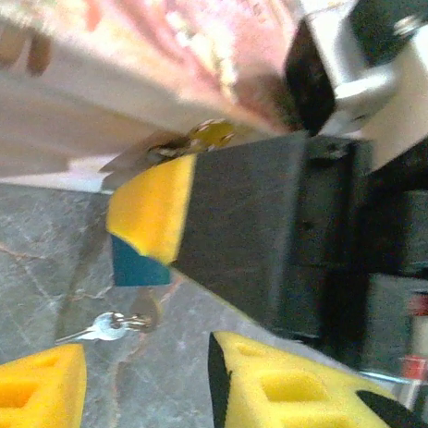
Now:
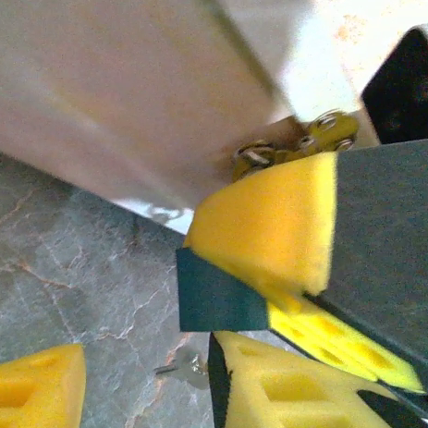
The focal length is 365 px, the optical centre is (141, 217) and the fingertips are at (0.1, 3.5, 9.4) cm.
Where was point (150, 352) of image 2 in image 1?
[130, 308]
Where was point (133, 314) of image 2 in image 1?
[110, 277]
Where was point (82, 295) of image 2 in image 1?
[55, 264]
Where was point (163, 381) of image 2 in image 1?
[146, 333]
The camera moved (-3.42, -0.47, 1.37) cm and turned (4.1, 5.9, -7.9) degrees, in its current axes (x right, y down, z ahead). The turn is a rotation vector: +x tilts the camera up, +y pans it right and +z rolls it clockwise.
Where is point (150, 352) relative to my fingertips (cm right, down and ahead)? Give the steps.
Same point in image 1: (130, 308)
Lens distortion: small
Corrected for the turn = (130, 308) rotated by (-4.1, -5.9, 7.9) degrees = (77, 332)
Parallax in x = 77 − 150 = -73 px
Pixels from centre = 77 − 141 = -64 px
Depth = (focal length × move right − pixels from centre × move ahead) ÷ parallax = (365 × (-3.42) − (-64) × 1.37) ÷ (-73) = (-1248.3 − (-87.68)) ÷ (-73) = -1160.62 ÷ (-73) = 15.9 cm
Right of the camera = (x − centre x) × depth ÷ focal length = (150 − 141) × 15.9 ÷ 365 = 0.4 cm
Down from the camera = (y − centre y) × depth ÷ focal length = (352 − 217) × 15.9 ÷ 365 = 5.9 cm
Offset = (right, down, depth) − fingertips = (0.4, 5.9, 15.9) − (0.1, 3.5, 9.4) = (0.3, 2.4, 6.5) cm
If I closed now, would that point be between the fingertips? no
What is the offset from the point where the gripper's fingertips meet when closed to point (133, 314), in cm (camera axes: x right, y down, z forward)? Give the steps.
Same point in image 1: (110, 277)
Lens distortion: small
Corrected for the turn = (110, 277) rotated by (-4.1, -5.9, 7.9) degrees = (61, 298)
Parallax in x = 61 − 133 = -72 px
Pixels from centre = 61 − 141 = -80 px
Depth = (focal length × move right − pixels from centre × move ahead) ÷ parallax = (365 × (-3.42) − (-80) × 1.37) ÷ (-72) = (-1248.3 − (-109.6)) ÷ (-72) = -1138.7 ÷ (-72) = 15.8 cm
Right of the camera = (x − centre x) × depth ÷ focal length = (133 − 141) × 15.8 ÷ 365 = -0.3 cm
Down from the camera = (y − centre y) × depth ÷ focal length = (314 − 217) × 15.8 ÷ 365 = 4.2 cm
Offset = (right, down, depth) − fingertips = (-0.3, 4.2, 15.8) − (0.1, 3.5, 9.4) = (-0.4, 0.7, 6.4) cm
If I closed now, would that point be between the fingertips? no
